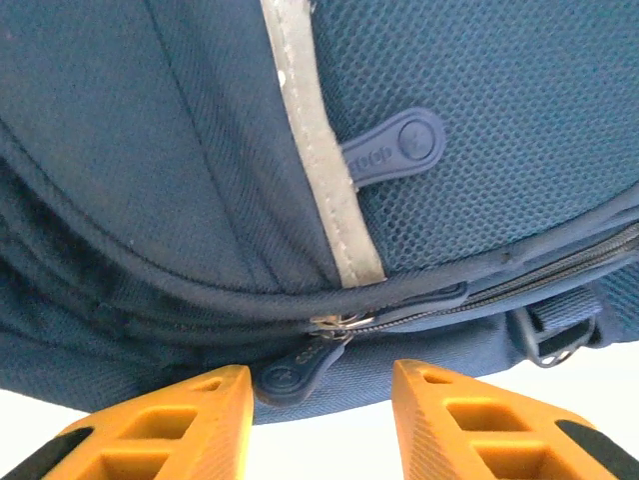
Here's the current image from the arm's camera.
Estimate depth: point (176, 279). ~8.3 cm
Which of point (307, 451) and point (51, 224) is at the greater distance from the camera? point (307, 451)
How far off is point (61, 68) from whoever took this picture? ~6.9 cm
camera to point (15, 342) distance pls ~8.1 cm
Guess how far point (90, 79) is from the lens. ~7.2 cm
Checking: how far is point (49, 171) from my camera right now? ~7.3 cm
